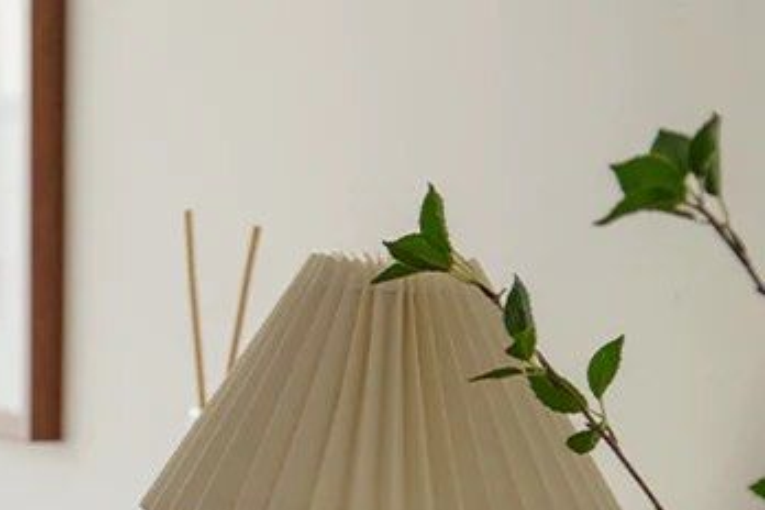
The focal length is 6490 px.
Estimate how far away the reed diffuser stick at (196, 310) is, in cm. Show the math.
Edge pixels: (187, 208), (202, 408)
Actual size ≈ 12.0 cm
Apparent size = sqrt((202 - 187)^2 + (408 - 208)^2) = 201 px
Distance = focal length * actual size / apparent size = 6490 * 12.0 / 201 = 387.5 cm
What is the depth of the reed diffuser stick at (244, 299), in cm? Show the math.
Edge pixels: (256, 224), (231, 368)
Actual size ≈ 8.7 cm
Apparent size = sqrt((256 - 231)^2 + (368 - 224)^2) = 146 px
Distance = focal length * actual size / apparent size = 6490 * 8.7 / 146 = 386.7 cm
